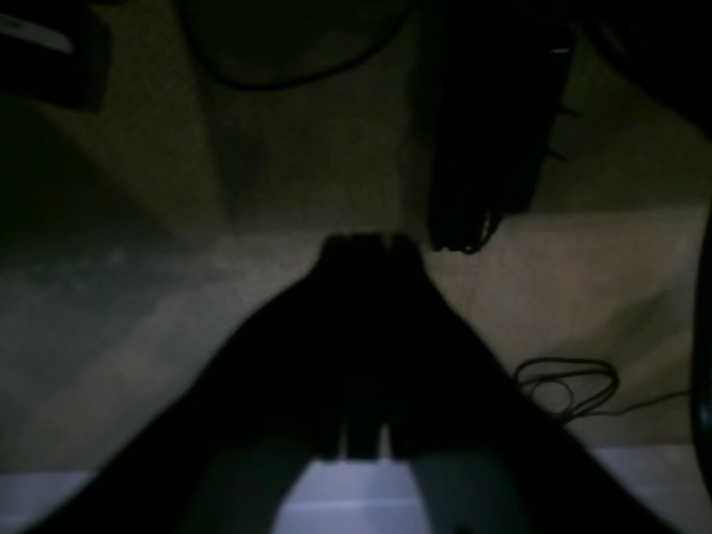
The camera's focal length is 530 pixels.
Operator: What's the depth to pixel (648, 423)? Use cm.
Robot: The depth is 122.6 cm.
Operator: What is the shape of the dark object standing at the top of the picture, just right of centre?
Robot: Long and roughly rectangular.
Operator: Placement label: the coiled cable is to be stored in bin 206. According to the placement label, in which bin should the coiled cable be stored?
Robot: The coiled cable should be stored in bin 206.
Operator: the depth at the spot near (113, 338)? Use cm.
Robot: That's 93.6 cm.
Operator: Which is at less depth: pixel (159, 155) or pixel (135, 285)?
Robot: pixel (159, 155)
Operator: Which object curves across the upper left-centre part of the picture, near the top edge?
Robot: A thin dark cable.
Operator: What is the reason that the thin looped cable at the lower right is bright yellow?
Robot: It is dark, not bright yellow.
